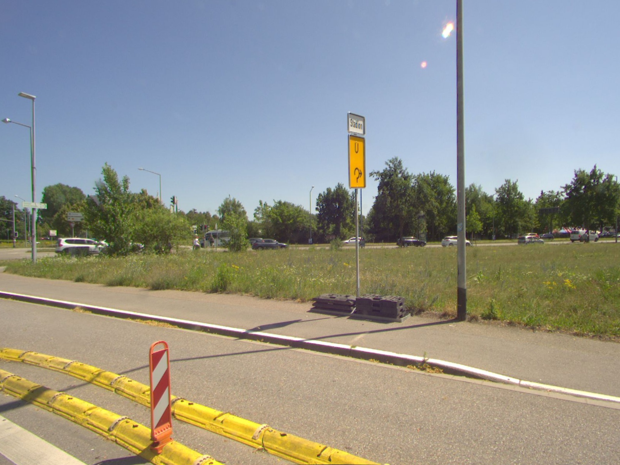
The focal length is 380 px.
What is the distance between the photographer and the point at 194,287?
1053cm

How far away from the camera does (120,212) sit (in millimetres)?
24885

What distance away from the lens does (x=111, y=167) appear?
976 inches

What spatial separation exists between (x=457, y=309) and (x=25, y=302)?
10.4m

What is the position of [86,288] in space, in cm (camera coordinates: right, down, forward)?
(-663, 160, 1174)

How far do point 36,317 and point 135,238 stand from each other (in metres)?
18.6

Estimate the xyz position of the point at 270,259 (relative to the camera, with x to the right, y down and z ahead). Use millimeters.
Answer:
(-2283, 1537, 22447)

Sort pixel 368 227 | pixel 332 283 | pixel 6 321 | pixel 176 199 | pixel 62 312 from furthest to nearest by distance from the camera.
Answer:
1. pixel 368 227
2. pixel 176 199
3. pixel 332 283
4. pixel 62 312
5. pixel 6 321

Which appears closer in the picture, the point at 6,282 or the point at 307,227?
the point at 6,282

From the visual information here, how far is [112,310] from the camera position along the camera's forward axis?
27.2 feet

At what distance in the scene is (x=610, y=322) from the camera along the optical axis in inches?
214

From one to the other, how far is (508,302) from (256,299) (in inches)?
208

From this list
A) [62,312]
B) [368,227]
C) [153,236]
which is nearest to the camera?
[62,312]

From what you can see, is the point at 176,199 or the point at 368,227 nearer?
the point at 176,199

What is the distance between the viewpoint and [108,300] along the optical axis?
935 centimetres

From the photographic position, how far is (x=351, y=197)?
71.5 meters

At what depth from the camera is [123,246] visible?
2526 centimetres

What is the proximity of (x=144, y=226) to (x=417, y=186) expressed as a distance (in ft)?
101

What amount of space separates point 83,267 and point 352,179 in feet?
45.6

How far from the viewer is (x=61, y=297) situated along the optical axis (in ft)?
33.6

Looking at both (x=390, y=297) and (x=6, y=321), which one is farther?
(x=6, y=321)

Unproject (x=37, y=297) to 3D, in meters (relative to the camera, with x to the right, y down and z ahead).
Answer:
(-7.07, 1.63, 10.33)

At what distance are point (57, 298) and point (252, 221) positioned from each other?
6482cm
